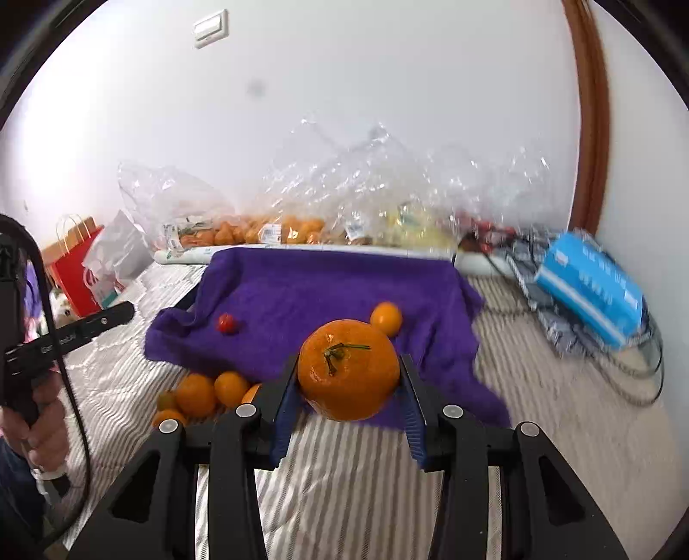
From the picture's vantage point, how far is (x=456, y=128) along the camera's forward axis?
0.390 metres

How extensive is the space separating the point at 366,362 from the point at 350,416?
0.024m

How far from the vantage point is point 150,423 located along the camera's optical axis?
0.613ft

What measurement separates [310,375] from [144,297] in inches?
18.13

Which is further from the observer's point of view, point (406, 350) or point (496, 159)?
point (496, 159)

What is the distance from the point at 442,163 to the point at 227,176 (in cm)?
43.6

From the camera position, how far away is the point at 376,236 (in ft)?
1.250

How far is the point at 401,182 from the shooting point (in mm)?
391

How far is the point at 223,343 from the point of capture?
274 millimetres

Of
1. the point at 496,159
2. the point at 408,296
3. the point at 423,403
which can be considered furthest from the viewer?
the point at 496,159

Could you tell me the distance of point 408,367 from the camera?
10.1 centimetres

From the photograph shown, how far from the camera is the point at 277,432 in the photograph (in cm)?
7.0

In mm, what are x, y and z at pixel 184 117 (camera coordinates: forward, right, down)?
(416, -376, -399)

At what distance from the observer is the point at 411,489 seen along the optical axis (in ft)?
0.484

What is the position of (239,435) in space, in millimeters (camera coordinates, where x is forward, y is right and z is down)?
(63, -32, 40)

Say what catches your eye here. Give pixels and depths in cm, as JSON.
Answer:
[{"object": "small orange", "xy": [386, 319], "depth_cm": 25.6}]

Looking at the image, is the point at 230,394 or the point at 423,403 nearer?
the point at 423,403

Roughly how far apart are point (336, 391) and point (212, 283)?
0.315m
